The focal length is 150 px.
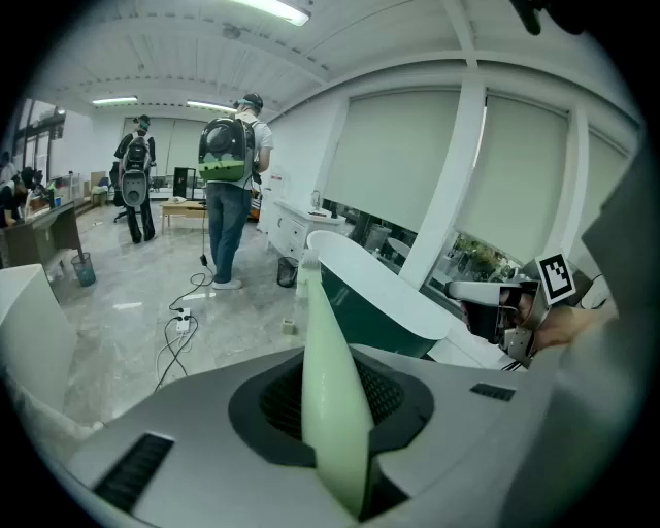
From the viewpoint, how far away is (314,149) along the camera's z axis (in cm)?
209.4

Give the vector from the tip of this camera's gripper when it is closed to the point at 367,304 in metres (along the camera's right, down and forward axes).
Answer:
(0.210, 0.179, 0.767)

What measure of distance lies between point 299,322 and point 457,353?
128.7 centimetres

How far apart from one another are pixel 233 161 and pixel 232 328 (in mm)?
1158

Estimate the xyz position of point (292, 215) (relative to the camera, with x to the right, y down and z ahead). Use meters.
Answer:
(-0.438, -0.578, 1.726)

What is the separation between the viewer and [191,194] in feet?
12.294

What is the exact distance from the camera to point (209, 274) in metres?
1.435

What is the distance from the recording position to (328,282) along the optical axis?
3.376ft

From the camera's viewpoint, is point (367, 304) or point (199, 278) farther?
point (199, 278)

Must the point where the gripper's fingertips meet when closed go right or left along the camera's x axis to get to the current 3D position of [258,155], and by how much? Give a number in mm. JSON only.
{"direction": "left", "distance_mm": 570}

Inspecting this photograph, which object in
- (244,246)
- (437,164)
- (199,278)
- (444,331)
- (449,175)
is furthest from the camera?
(244,246)

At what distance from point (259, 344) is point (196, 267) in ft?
4.101

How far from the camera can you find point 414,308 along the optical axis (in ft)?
3.919

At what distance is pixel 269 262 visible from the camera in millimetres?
2018

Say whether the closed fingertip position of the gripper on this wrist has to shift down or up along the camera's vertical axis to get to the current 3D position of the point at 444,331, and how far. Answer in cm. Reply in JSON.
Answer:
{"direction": "down", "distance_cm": 37.6}

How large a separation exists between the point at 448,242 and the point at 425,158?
33.12 inches

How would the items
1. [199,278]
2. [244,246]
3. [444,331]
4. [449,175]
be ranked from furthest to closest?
[244,246], [199,278], [449,175], [444,331]

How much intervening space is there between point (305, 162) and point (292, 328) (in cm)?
244.4

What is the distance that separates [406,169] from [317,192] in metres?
1.108

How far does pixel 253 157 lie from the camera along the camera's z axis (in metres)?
0.970

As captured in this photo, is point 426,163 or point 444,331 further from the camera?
point 426,163

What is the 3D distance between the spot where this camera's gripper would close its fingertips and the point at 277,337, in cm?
116.9

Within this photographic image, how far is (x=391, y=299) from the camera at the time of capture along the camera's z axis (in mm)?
1344

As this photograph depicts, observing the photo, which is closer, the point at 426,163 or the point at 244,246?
the point at 426,163

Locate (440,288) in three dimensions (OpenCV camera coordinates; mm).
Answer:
(1098, 232, 1350)

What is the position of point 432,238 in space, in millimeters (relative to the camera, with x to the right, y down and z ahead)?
(849, -218, 1150)

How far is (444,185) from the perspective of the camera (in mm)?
1017
